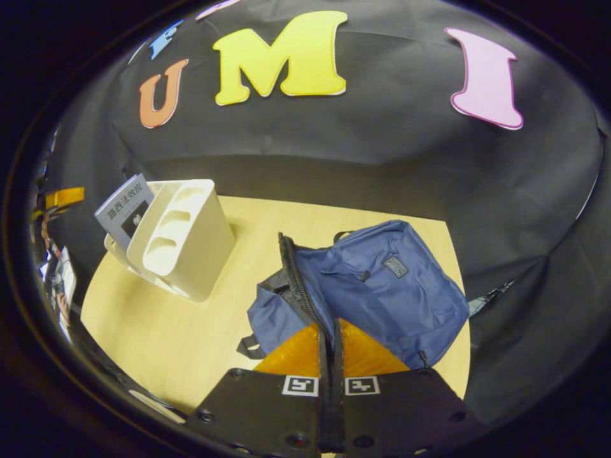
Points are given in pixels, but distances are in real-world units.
**Question:** Determine the distance from the spot at 324,243 to the spot at 167,152. Tell me briefly.
**Answer:** Close to 68.9 cm.

**Question:** How far is the spot at 324,243 from where the picture was taken? Tell me briefly.
**Answer:** The depth is 49.3 cm.

**Question:** Let me check the distance from the spot at 265,158 to the spot at 232,127. Tell me briefly.
**Answer:** It comes to 14.6 cm.

**Question:** Can you see whether the spot at 267,147 or the spot at 407,160 is farther from the camera? Tell me briefly.
**Answer:** It's the spot at 267,147.

**Question:** Can you estimate how far the spot at 407,160 is from the spot at 267,147? Tell me briefly.
**Answer:** Somewhere around 33.4 cm.

**Question:** From the camera, how far is the spot at 473,210? Tell me briefly.
**Answer:** Depth: 39.0 cm.

**Question:** checking depth order, the spot at 265,158 or the spot at 167,152 nearer the camera? Tell me briefly.
**Answer:** The nearer one is the spot at 265,158.

